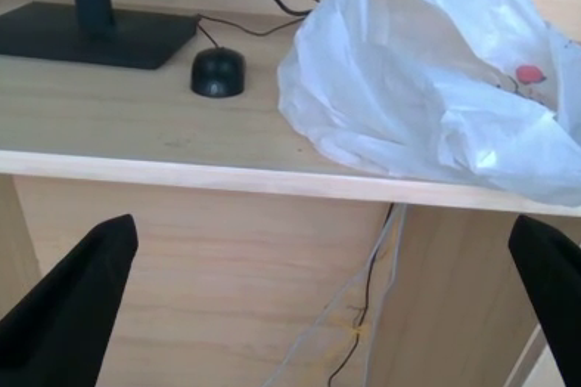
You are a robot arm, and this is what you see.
[request] What's the z-distance of the bag located at column 441, row 90 from the camera? Answer in a sentence.
[reply] The z-distance from the camera to the bag located at column 441, row 90 is 26.2cm.
[request] Estimate the mouse located at column 218, row 71's real width, not how big it looks in the image. Answer in a sentence.
[reply] From the image, the width of the mouse located at column 218, row 71 is estimated at 4.8cm.
[request] Say the depth of the mouse located at column 218, row 71. Answer in a sentence.
[reply] From the lens, the mouse located at column 218, row 71 is about 45.2cm away.
